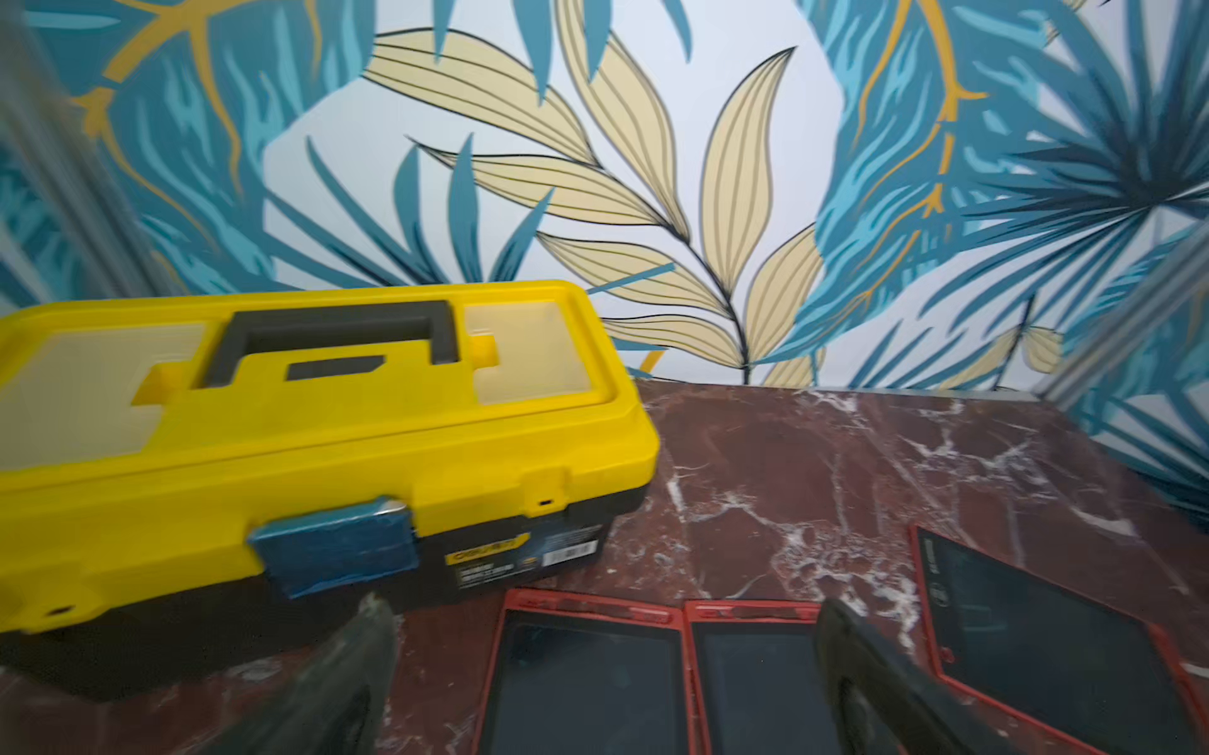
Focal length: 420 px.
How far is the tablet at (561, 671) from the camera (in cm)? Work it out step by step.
True span ≈ 14.1 cm
Edge pixels: (489, 671), (685, 671)
Apparent span = 685 − 489 = 196 px
Depth = focal length × true span ÷ apparent span = 420 × 14.1 ÷ 196 = 30.2 cm
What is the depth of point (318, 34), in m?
0.32
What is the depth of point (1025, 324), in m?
0.61
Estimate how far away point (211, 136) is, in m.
0.34
